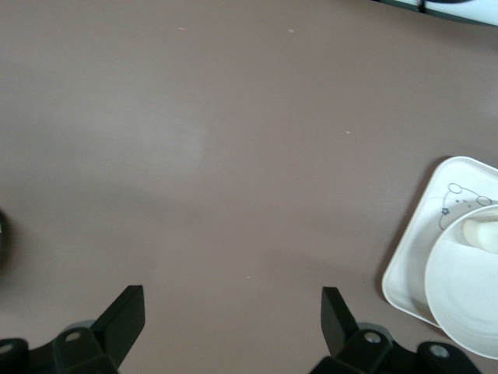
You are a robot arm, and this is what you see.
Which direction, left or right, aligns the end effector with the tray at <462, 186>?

To line up with the tray at <462, 186>, the gripper must shift right.

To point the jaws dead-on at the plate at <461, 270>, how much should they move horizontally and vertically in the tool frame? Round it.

Aligning the claw with the plate at <461, 270> in the gripper frame takes 0.29 m to the right and 0.07 m down.

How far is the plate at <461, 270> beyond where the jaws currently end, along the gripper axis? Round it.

In the gripper's forward direction, the gap from the tips to the plate at <461, 270> measures 0.23 m.

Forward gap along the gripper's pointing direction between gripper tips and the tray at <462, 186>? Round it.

Looking down the gripper's axis, the fingertips are behind the tray at <462, 186> by 0.24 m.

